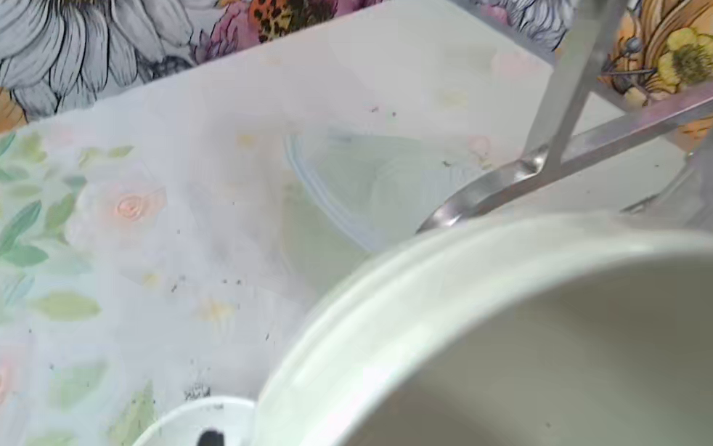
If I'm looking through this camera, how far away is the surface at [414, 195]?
45.6 cm
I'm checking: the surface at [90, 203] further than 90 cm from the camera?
No
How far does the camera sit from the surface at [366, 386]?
6.7 cm
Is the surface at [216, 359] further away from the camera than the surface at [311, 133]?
No
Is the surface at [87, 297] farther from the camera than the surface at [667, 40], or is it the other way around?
The surface at [667, 40]
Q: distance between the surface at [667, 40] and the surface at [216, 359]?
49.5 cm
